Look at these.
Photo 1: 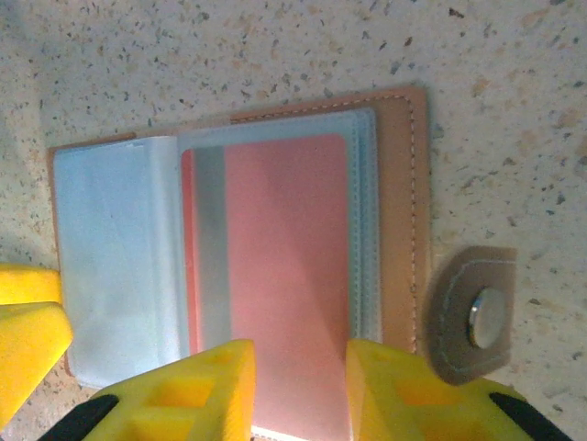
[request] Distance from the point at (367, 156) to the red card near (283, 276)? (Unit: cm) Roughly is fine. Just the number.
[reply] 4
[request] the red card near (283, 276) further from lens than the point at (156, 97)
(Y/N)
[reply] N.
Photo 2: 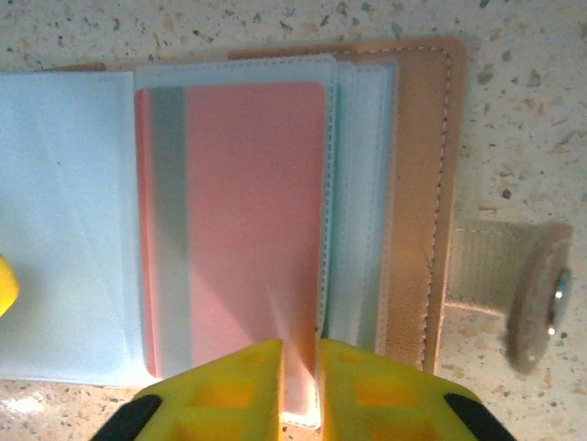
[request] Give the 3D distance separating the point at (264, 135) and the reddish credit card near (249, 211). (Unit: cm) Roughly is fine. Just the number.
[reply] 2
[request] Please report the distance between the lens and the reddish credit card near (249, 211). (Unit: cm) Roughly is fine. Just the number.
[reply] 10
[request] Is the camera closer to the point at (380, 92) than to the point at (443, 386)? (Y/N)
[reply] N.
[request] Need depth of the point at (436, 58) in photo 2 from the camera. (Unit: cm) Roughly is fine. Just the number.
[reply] 8
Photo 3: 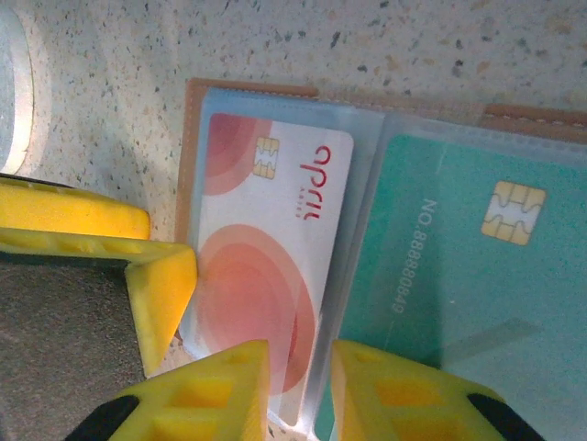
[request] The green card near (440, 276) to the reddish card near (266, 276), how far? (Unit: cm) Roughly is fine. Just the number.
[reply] 5
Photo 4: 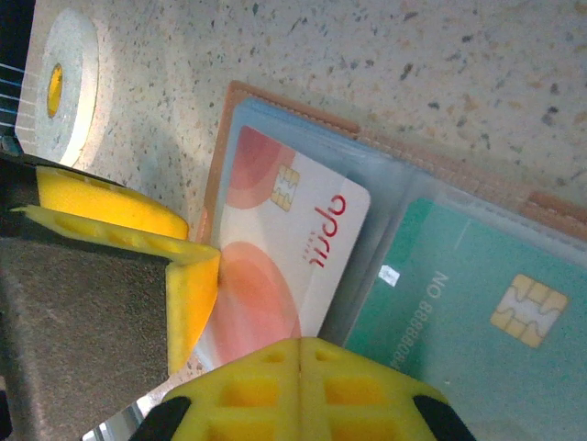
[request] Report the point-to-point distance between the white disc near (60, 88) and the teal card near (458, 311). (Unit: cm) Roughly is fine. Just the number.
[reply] 32
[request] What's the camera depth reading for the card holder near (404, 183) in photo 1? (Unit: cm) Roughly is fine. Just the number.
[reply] 9
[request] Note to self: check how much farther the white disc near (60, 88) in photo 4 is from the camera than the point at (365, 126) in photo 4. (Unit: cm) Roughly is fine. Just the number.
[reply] 17
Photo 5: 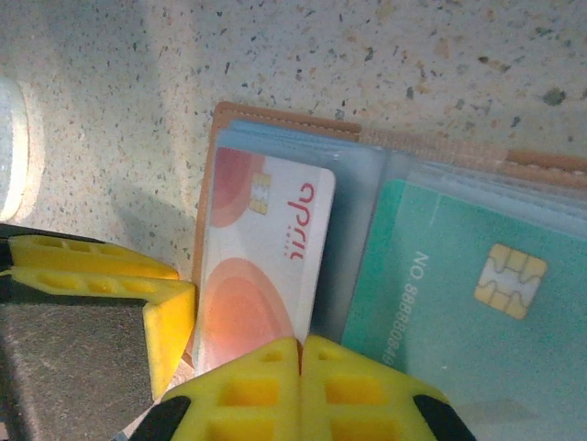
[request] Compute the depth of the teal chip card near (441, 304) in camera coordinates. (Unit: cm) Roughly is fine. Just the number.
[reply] 8
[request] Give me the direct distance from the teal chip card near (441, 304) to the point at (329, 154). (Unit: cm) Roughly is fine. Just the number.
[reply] 5
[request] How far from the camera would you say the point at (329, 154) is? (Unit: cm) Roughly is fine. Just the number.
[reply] 10
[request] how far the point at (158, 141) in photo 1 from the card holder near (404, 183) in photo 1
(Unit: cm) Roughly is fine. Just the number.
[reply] 8
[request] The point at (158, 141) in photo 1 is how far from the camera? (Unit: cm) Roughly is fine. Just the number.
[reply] 12
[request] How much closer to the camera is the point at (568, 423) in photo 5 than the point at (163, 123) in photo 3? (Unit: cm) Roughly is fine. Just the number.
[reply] 9
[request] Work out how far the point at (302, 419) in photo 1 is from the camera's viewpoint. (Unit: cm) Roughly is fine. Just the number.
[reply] 10
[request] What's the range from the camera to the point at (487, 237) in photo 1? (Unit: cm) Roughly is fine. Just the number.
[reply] 9
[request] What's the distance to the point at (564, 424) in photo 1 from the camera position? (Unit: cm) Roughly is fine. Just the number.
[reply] 8
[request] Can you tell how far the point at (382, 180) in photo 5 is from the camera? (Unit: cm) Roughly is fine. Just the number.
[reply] 9
